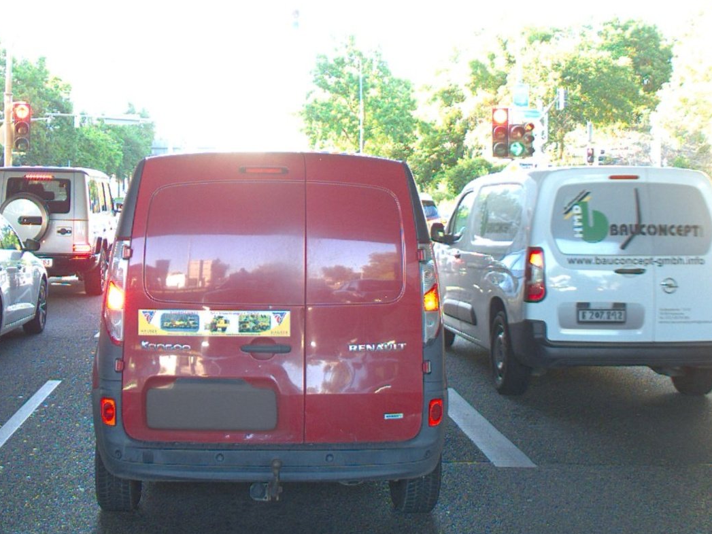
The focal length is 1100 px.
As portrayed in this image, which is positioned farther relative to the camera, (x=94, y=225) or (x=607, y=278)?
(x=94, y=225)

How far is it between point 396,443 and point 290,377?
57 centimetres

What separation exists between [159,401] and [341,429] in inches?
33.4

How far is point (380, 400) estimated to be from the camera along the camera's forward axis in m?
5.14

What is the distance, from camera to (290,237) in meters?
5.08

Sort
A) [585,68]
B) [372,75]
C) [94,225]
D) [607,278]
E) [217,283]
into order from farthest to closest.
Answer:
[372,75] > [585,68] > [94,225] > [607,278] > [217,283]

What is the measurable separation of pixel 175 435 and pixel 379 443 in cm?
94

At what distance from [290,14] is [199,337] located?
2172 cm

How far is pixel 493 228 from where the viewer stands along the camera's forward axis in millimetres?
9918

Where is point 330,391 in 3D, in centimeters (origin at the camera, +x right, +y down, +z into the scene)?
(-12, 54, 509)

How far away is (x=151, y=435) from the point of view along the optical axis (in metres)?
5.01

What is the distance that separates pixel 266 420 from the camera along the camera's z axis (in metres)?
5.07

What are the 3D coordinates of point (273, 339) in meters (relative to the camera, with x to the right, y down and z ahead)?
(-0.38, 0.32, 5.09)

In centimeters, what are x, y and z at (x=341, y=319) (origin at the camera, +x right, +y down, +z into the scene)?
(-7, 23, 512)

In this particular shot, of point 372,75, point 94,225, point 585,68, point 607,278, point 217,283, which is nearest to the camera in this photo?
point 217,283

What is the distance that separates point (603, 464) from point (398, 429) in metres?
2.18

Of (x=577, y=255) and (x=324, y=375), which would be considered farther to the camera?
(x=577, y=255)

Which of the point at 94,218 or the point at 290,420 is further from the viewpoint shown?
the point at 94,218

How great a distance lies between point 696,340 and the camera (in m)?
8.49

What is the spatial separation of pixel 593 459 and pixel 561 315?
55.3 inches

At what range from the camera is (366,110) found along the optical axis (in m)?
74.1

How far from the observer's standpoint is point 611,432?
25.3ft

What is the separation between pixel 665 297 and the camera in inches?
330
